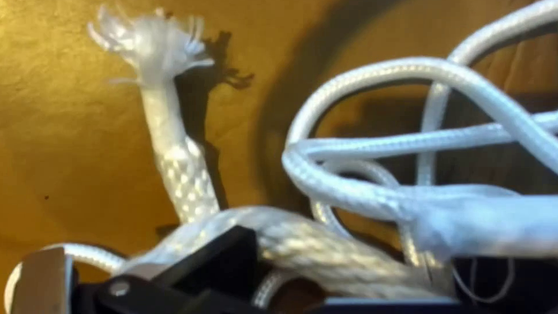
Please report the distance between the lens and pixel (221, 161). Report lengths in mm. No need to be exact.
147 millimetres

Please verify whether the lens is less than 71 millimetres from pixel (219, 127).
No

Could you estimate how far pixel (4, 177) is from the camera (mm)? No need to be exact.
156 millimetres

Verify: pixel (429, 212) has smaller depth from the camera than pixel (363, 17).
Yes

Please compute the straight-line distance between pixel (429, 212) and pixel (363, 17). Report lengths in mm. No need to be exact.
68 millimetres

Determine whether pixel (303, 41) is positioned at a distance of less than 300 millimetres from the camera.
Yes

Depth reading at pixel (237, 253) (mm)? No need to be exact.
117 millimetres

